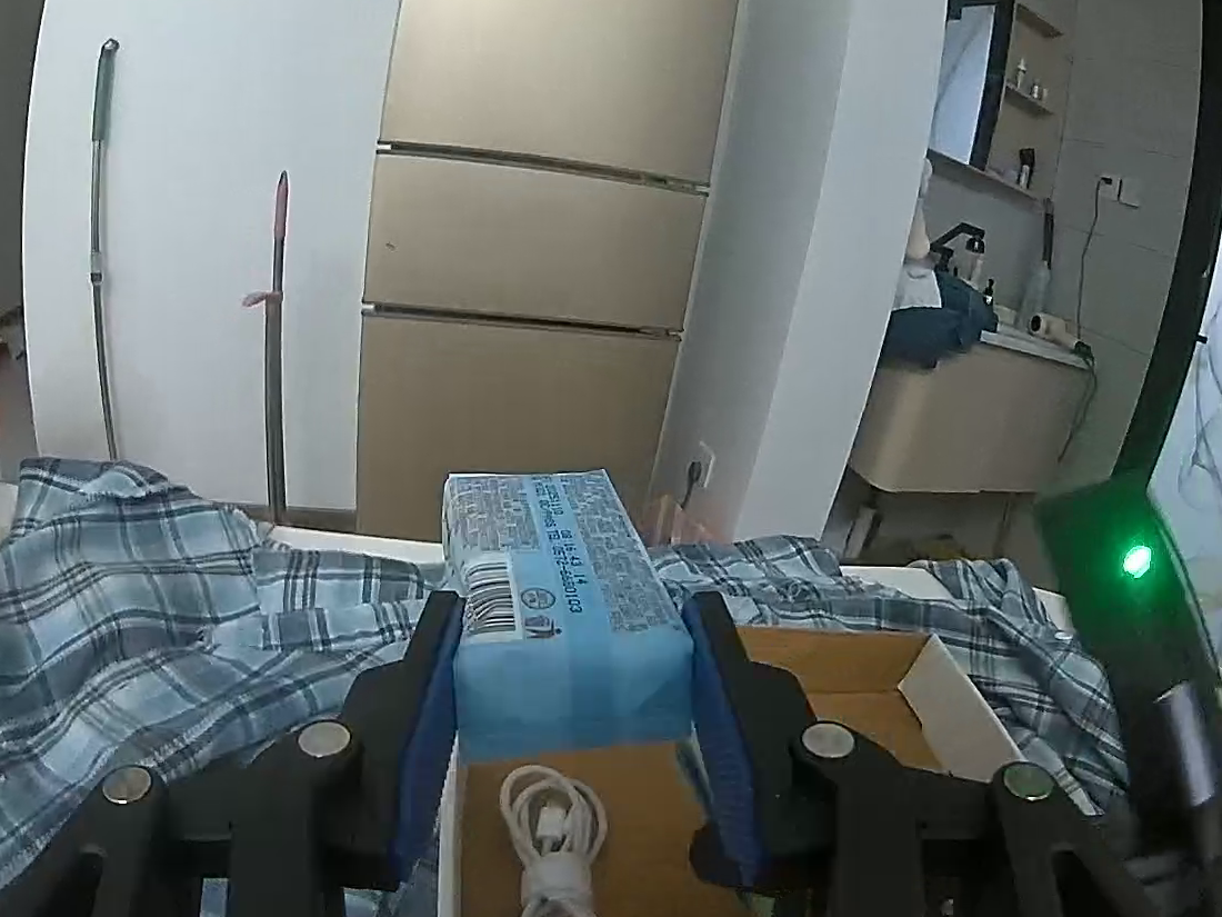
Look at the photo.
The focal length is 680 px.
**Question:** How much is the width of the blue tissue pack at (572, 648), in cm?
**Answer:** 3.6 centimetres.

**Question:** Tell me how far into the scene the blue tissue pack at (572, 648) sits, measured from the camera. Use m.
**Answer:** 0.106 metres.

